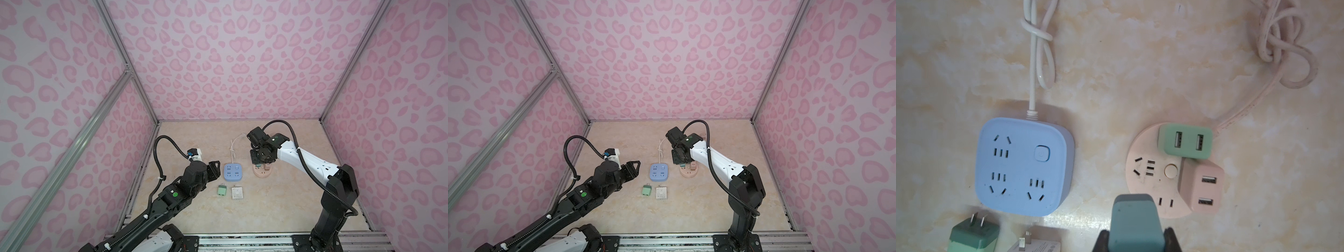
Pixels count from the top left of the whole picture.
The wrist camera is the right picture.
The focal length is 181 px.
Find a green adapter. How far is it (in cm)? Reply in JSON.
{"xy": [1185, 142], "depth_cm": 15.1}
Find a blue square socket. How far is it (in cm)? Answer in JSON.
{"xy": [1023, 168], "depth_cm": 19.6}
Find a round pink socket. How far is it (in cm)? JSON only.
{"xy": [1142, 148], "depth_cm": 19.7}
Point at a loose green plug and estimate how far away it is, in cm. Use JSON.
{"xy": [973, 245], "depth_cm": 20.6}
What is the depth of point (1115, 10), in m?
0.215
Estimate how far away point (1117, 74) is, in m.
0.220
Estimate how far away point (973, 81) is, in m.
0.220
